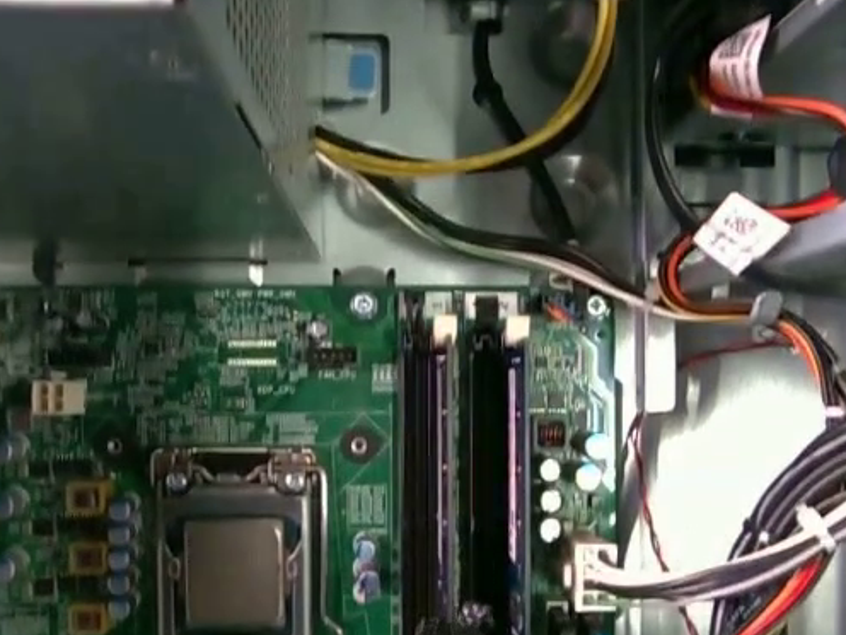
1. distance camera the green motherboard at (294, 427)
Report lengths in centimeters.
21.0
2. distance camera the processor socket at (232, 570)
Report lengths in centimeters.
20.3
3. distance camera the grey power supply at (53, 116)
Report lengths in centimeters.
9.9
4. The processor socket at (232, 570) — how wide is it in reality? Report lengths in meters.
0.031
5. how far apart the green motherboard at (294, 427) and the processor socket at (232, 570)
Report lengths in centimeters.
4.7
